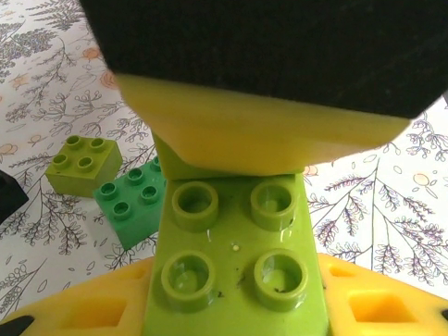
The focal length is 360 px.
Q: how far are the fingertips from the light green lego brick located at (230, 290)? 32 mm
